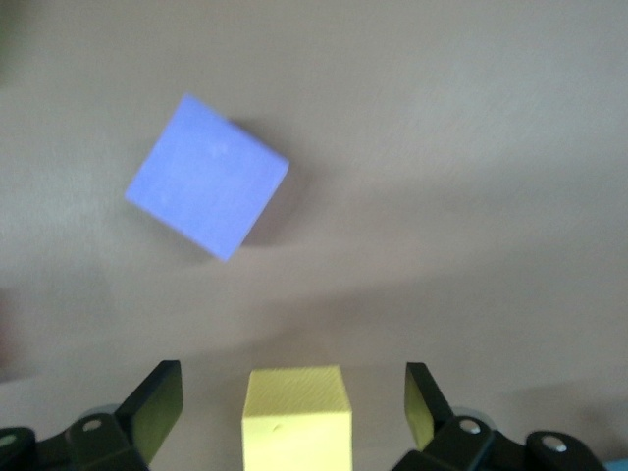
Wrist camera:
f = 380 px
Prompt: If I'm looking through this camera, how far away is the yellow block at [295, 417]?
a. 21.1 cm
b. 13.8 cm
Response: a. 21.1 cm

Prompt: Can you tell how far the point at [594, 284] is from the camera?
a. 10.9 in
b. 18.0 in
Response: a. 10.9 in

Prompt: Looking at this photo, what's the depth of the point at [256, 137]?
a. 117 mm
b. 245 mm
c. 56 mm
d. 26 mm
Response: b. 245 mm

